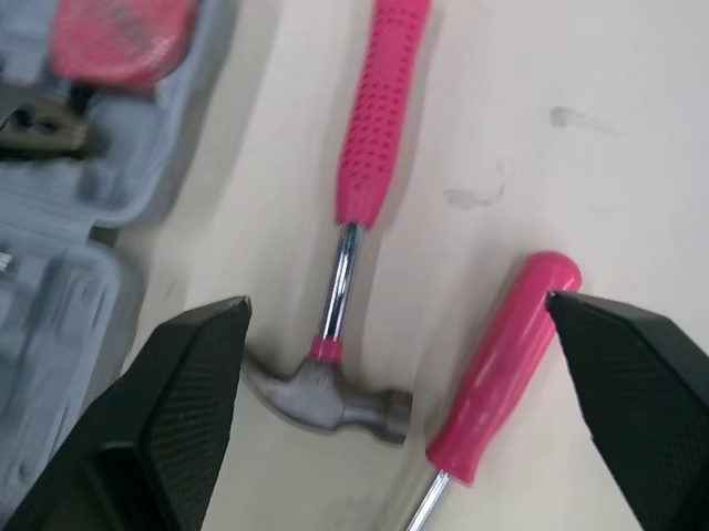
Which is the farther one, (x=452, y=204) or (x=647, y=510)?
(x=452, y=204)

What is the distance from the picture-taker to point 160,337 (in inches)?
2.83

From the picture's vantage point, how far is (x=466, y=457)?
142 mm

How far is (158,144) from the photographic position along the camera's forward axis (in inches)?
6.32

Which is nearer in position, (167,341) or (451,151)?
(167,341)

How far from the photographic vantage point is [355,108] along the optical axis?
16.8 centimetres

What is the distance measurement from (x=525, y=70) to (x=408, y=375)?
131 millimetres

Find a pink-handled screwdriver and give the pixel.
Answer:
[499, 366]

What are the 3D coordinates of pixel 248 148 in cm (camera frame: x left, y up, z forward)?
(4.4, 4.8, 17.7)

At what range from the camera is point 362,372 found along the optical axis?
16.2 cm

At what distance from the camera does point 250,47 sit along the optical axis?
18.3 cm

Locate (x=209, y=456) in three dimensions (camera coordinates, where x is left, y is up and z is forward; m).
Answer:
(0.026, -0.034, 0.076)

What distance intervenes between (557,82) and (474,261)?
0.082 metres

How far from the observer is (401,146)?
0.174 m

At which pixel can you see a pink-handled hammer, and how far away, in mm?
(355, 221), 163 mm

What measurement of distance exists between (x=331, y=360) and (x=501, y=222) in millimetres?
82

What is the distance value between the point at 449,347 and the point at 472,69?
0.371ft

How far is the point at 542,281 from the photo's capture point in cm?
14.6
